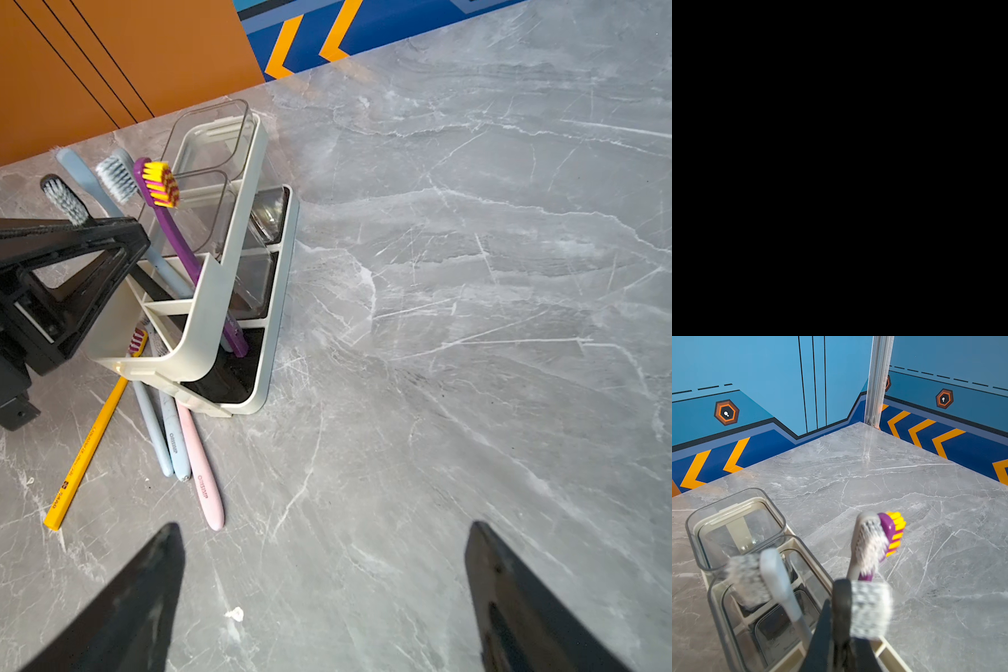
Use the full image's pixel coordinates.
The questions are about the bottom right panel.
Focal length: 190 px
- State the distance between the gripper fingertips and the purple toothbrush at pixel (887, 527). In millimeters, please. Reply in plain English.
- Right now, the purple toothbrush at pixel (887, 527) is 46 millimeters from the gripper tips.
